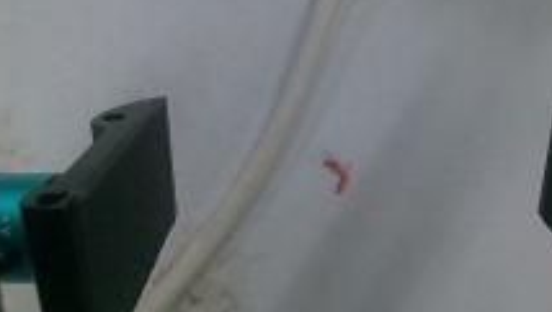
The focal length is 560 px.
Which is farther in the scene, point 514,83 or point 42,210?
point 514,83

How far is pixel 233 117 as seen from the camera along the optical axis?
17.5 centimetres

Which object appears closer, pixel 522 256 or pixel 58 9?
pixel 522 256

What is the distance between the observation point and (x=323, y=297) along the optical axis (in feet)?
0.546

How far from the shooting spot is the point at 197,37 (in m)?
0.179

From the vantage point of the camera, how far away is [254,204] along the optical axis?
171mm

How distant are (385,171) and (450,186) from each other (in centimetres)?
2.0

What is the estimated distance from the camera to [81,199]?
0.248 ft

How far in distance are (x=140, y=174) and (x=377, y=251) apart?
91 mm

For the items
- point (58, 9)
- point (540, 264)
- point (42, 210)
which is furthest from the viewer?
point (58, 9)

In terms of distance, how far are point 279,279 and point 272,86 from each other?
0.059m

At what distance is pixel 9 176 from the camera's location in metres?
0.089

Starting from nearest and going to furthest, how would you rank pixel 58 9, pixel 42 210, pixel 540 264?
1. pixel 42 210
2. pixel 540 264
3. pixel 58 9

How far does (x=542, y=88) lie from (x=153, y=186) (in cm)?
12.5

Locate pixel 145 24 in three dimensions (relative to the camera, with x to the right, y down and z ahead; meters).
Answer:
(-0.042, -0.042, 0.181)

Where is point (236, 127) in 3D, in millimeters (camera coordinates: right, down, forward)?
(-12, -9, 175)

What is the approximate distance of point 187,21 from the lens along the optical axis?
18.0 cm

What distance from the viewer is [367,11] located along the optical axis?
176 millimetres

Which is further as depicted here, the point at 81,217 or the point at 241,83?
the point at 241,83

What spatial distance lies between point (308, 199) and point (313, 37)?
5.0cm

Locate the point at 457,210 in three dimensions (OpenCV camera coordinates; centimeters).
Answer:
(5.5, 1.6, 16.6)

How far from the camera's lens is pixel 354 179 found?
0.170 metres

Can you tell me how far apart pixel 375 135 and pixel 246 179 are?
4.2 centimetres
